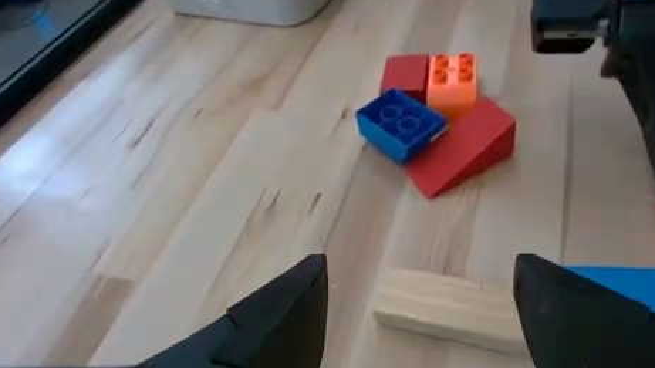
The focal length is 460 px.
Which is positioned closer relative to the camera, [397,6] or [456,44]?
[456,44]

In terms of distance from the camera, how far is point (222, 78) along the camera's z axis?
39.1 cm

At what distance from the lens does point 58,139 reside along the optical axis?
15.29 inches

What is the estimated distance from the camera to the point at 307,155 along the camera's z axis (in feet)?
1.003

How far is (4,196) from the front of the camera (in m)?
0.354

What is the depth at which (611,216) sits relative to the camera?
22.0cm

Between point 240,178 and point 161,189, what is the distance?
0.182 ft

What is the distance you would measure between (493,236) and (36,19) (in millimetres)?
3405

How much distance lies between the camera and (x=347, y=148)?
0.301m

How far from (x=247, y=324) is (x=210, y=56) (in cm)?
38.4

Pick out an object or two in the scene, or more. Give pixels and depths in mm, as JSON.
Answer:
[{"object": "tan bar", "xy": [445, 310], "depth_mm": 195}]

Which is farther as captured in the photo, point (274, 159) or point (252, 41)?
point (252, 41)

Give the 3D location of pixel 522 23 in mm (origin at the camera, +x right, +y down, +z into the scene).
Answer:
(152, -126, 347)

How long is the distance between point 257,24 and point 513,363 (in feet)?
1.203

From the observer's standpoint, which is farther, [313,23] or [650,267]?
[313,23]

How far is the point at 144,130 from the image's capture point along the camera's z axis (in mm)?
370

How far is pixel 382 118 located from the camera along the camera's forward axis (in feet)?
0.915

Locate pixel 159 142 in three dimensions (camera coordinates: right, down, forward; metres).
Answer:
(-0.122, -0.030, 0.354)
